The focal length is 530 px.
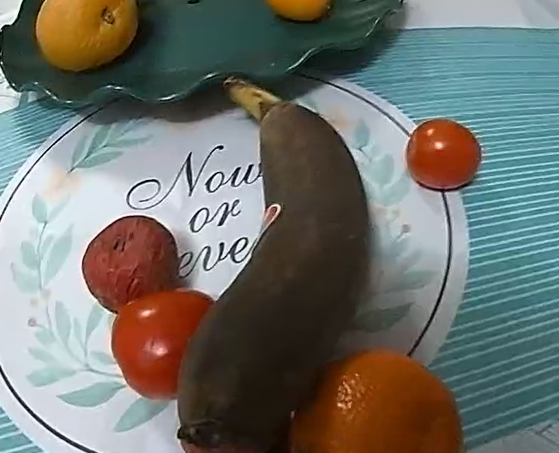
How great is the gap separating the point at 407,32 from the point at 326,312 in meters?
0.216

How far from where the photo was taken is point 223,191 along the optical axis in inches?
8.32

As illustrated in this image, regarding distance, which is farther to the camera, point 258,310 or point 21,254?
point 21,254

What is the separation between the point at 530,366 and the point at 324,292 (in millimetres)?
80

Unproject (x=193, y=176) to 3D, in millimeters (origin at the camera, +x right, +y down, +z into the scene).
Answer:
(-36, -21, 218)

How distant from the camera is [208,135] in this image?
0.233 meters

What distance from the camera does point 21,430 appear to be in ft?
0.505

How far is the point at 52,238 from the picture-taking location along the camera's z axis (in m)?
0.204

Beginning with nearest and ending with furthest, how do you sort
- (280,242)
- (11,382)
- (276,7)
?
(280,242)
(11,382)
(276,7)

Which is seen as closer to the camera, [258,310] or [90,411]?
[258,310]

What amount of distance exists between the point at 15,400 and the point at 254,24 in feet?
0.727

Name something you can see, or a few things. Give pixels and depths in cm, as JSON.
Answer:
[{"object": "wrinkled red fruit", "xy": [129, 265], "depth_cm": 15.8}, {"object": "yellow-orange citrus", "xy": [87, 21], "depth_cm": 23.9}, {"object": "dark overripe banana", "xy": [284, 278], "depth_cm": 13.0}]

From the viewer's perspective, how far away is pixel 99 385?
6.40 inches

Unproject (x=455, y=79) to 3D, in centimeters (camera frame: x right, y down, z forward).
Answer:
(8.6, -7.9, 25.6)

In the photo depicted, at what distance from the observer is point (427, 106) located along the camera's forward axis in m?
0.241

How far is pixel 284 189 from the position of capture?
0.166 metres

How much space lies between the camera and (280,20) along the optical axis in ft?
0.938

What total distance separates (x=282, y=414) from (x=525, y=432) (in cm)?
8.3
